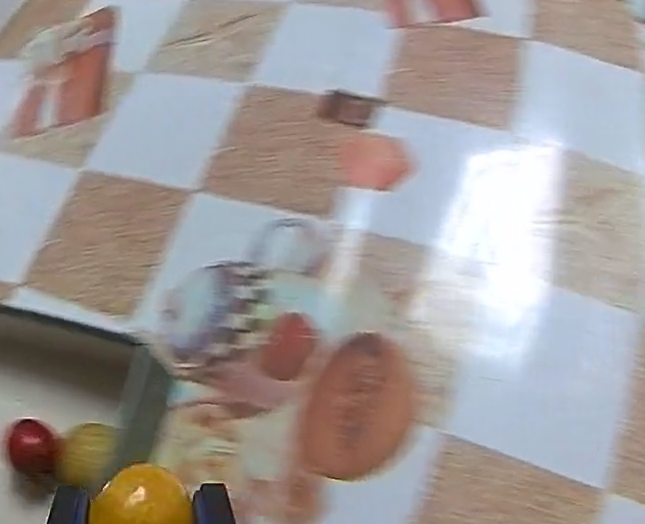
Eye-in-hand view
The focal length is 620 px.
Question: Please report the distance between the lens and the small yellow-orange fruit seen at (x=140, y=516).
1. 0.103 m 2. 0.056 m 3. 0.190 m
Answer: 1

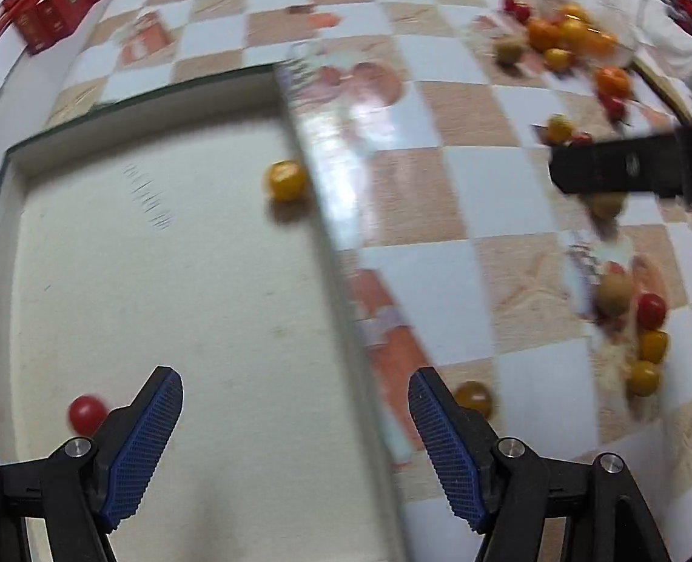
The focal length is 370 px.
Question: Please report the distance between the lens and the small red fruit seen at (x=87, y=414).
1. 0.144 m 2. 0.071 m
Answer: 1

